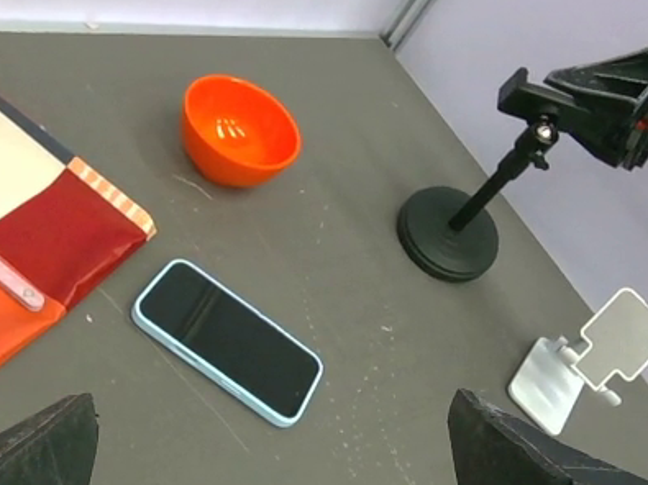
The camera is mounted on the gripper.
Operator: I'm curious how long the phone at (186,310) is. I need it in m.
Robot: About 0.152 metres.
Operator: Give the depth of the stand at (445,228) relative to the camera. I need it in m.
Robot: Its depth is about 0.694 metres.
